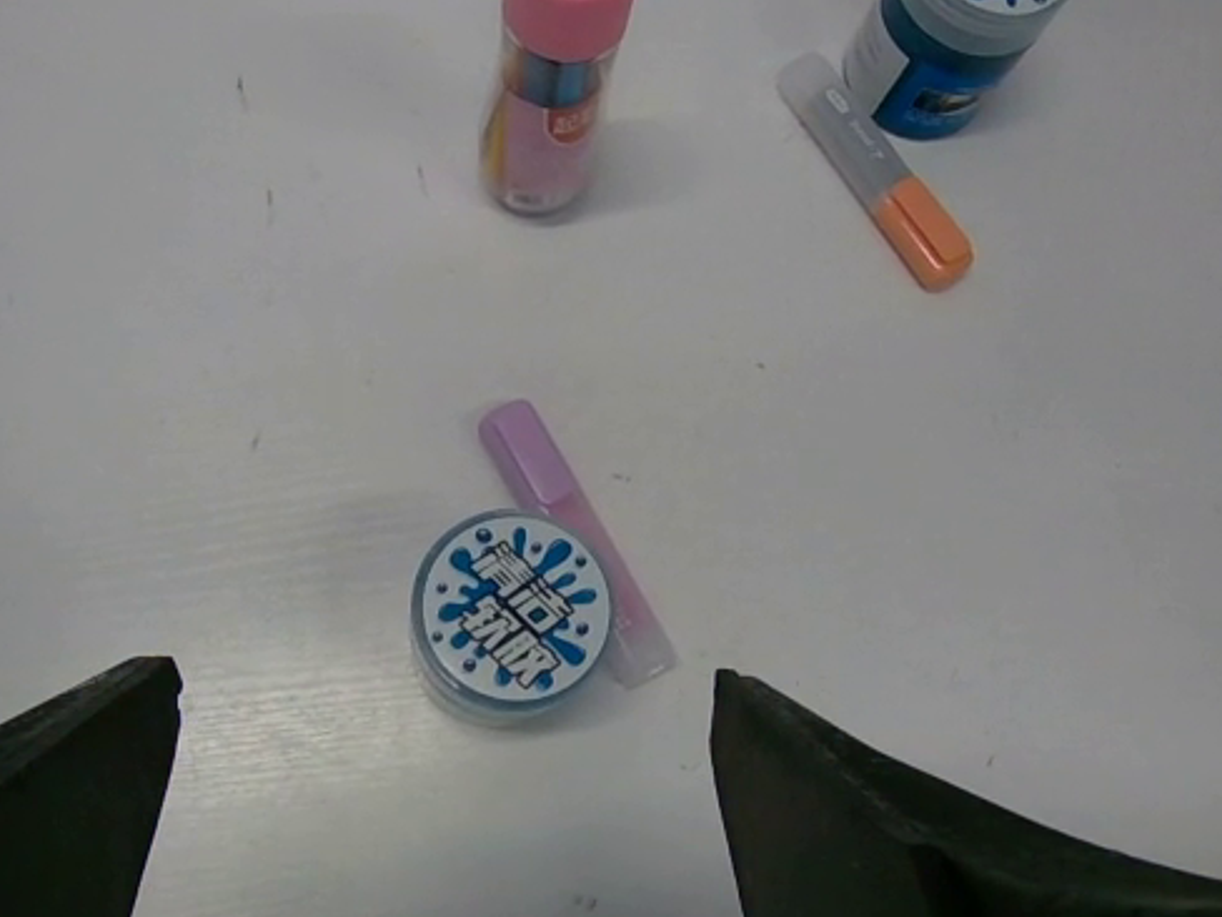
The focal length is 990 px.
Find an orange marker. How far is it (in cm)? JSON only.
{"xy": [925, 236], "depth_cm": 40.4}
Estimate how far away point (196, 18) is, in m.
0.422
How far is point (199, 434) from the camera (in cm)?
38.2
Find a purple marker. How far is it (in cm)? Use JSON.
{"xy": [519, 444], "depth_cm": 37.3}
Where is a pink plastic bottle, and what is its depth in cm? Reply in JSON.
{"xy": [564, 16], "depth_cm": 30.4}
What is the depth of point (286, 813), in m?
0.353
